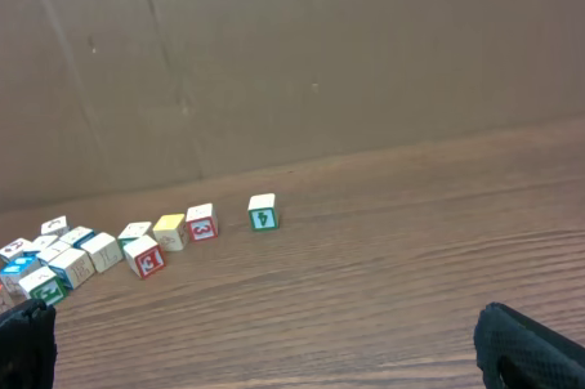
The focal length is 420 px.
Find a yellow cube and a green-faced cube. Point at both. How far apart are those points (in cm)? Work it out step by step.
Yellow cube: pixel (168, 229), depth ≈ 46.9 cm
Green-faced cube: pixel (263, 211), depth ≈ 47.5 cm
Difference across the image ≈ 10.9 cm
Depth difference = 47.5 - 46.9 = 0.6 cm
Total distance = √(difference across the image² + depth difference²) = √(10.9² + 0.6²) = 10.9 cm
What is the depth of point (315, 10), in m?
0.55
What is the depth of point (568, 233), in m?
0.38
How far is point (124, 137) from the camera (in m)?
0.63
